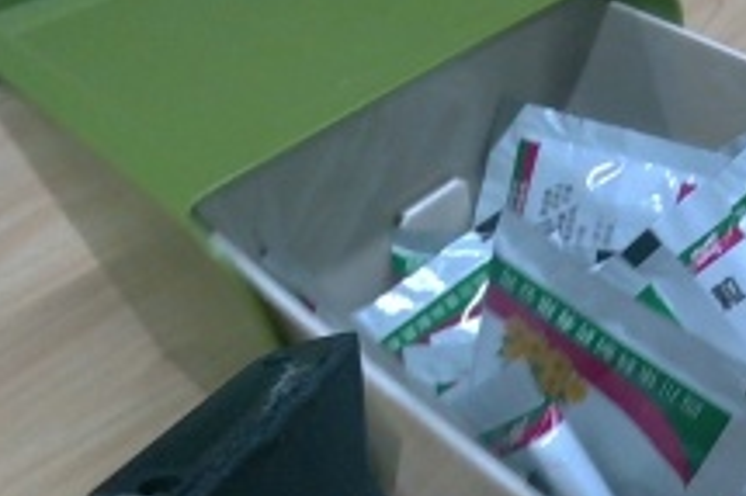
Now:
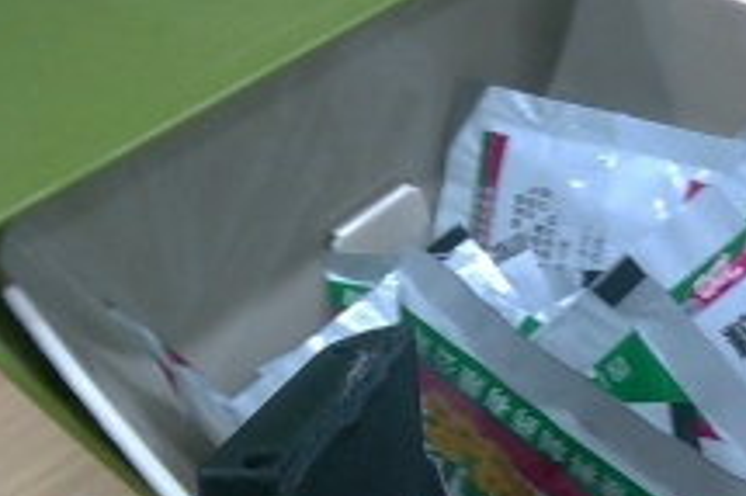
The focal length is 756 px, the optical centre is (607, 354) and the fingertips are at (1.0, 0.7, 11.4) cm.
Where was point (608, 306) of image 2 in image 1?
[632, 267]
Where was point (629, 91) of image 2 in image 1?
[632, 113]
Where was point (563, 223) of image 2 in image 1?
[582, 213]
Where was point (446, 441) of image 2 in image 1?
[518, 356]
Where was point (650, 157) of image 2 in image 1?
[651, 164]
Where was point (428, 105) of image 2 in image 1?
[472, 118]
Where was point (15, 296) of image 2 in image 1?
[220, 239]
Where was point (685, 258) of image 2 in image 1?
[686, 235]
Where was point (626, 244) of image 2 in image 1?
[633, 228]
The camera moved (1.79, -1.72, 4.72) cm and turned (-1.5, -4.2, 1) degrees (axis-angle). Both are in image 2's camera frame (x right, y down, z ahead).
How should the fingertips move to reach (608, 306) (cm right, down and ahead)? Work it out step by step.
Same point in image 1: (632, 267)
Lens distortion: small
Corrected for the turn = (632, 267) rotated by (1.5, 4.2, -1) degrees = (686, 245)
Disparity in x = 686 − 608 = 78 px
Pixels from centre = 686 − 607 = 79 px
Depth = (focal length × move right − pixels from centre × move ahead) ÷ disparity = (756 × 1.79 − 79 × 4.72) ÷ 78 = (1353.24 − 372.88) ÷ 78 = 980.36 ÷ 78 = 12.6 cm
Right of the camera = (x − centre x) × depth ÷ focal length = (608 − 607) × 12.6 ÷ 756 = 0.0 cm
Down from the camera = (y − centre y) × depth ÷ focal length = (306 − 354) × 12.6 ÷ 756 = -0.8 cm
Offset = (right, down, depth) − fingertips = (0.0, -0.8, 12.6) − (1.0, 0.7, 11.4) = (-1.0, -1.5, 1.2) cm
Between the fingers? no
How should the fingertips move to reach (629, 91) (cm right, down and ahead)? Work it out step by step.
Same point in image 1: (632, 113)
Lens distortion: small
Corrected for the turn = (632, 113) rotated by (1.5, 4.2, -1) degrees = (684, 89)
Disparity in x = 684 − 629 = 55 px
Pixels from centre = 684 − 607 = 77 px
Depth = (focal length × move right − pixels from centre × move ahead) ÷ disparity = (756 × 1.79 − 77 × 4.72) ÷ 55 = (1353.24 − 363.44) ÷ 55 = 989.8 ÷ 55 = 18.0 cm
Right of the camera = (x − centre x) × depth ÷ focal length = (629 − 607) × 18.0 ÷ 756 = 0.5 cm
Down from the camera = (y − centre y) × depth ÷ focal length = (91 − 354) × 18.0 ÷ 756 = -6.3 cm
Offset = (right, down, depth) − fingertips = (0.5, -6.3, 18.0) − (1.0, 0.7, 11.4) = (-0.5, -7.0, 6.6) cm
Between the fingers? no
